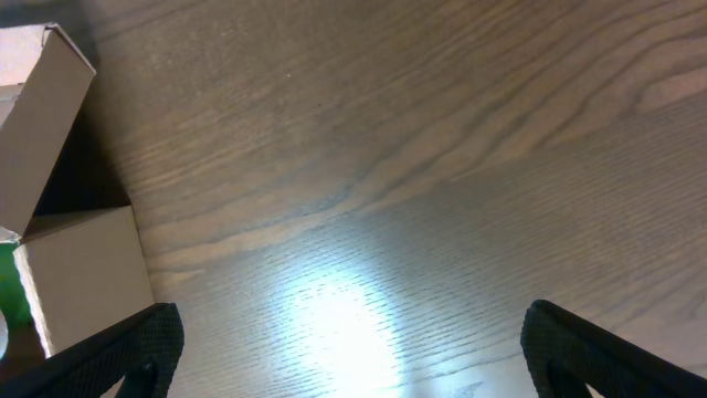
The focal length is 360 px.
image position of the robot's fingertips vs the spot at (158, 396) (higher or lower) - Higher.
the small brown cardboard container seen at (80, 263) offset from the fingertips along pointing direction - 12.5 centimetres.
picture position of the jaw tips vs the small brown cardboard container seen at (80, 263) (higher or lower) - Lower.
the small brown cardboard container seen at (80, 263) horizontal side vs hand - Left.
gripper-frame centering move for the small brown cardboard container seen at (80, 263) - Left 18.2 centimetres, down 6.8 centimetres.
